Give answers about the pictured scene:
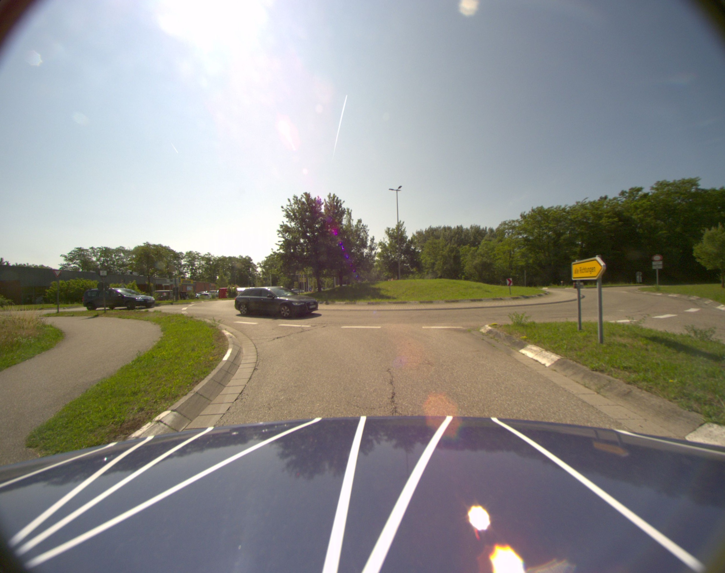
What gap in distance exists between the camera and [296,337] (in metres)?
8.26

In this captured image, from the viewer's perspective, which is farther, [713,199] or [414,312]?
[713,199]

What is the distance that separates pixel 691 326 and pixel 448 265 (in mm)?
40476

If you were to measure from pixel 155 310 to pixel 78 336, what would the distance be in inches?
416

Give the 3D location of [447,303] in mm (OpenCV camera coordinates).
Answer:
(4988, 856, 15107)

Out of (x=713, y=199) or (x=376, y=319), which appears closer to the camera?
(x=376, y=319)

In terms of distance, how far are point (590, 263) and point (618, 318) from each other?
135ft

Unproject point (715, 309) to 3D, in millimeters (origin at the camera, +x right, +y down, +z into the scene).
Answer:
(15832, 920, 11479)

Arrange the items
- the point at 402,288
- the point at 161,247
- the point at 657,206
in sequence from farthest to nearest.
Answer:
the point at 657,206 > the point at 161,247 > the point at 402,288

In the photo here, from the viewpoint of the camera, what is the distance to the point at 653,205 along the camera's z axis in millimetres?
43242

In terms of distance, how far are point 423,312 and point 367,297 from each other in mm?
6996

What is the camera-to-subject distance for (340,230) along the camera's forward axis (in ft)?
80.7

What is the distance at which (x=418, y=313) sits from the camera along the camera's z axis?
13000 mm

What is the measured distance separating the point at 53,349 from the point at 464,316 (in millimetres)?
14558

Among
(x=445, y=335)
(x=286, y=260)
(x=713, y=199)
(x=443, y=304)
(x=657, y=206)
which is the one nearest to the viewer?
(x=445, y=335)

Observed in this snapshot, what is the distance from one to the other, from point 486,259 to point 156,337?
43.1 meters

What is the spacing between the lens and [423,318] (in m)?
11.5

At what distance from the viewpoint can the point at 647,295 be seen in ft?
67.3

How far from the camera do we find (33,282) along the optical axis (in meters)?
40.2

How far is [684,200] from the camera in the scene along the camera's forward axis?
147 feet

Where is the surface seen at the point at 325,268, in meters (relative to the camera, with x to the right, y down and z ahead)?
(-3.85, -2.08, 25.67)

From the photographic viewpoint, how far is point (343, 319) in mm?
11844
